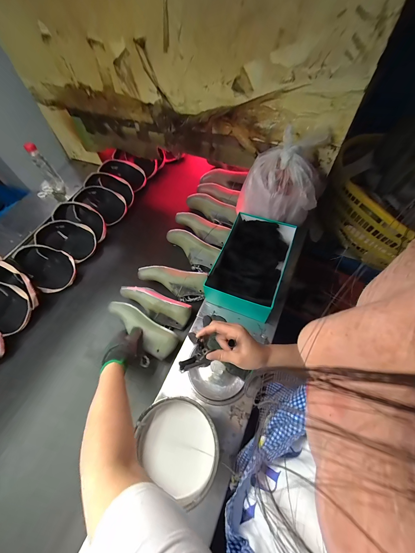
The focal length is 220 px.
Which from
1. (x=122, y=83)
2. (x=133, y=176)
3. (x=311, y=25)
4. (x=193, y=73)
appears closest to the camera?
(x=311, y=25)

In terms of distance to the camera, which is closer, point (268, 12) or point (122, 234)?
point (268, 12)

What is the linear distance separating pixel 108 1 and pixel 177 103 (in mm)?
255

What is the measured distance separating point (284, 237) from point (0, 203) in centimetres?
246.4

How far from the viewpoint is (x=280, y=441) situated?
0.973 ft

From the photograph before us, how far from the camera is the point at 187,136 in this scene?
27.66 inches

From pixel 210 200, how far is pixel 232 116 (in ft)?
0.941

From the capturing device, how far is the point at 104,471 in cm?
27.0

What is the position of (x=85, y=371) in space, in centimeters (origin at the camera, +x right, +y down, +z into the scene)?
(-35.1, 27.4, 61.9)

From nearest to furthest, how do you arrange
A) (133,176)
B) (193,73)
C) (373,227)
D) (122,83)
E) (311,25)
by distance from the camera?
(311,25)
(193,73)
(122,83)
(373,227)
(133,176)

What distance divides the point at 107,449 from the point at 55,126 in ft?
4.188

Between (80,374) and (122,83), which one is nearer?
(80,374)

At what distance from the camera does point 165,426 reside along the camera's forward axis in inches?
18.53

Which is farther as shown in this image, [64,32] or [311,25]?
[64,32]

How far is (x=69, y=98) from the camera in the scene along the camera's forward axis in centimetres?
83.1

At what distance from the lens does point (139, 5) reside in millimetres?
525

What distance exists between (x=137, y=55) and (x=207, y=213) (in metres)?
0.499

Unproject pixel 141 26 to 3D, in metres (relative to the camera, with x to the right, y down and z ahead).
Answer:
(-0.171, -0.647, 0.558)

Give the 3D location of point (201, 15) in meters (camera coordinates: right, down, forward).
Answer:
(-0.013, -0.594, 0.491)

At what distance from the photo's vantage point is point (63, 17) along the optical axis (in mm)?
616

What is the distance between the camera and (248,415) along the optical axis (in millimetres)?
516

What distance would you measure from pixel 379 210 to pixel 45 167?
135.9 centimetres

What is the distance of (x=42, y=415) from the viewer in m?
0.568
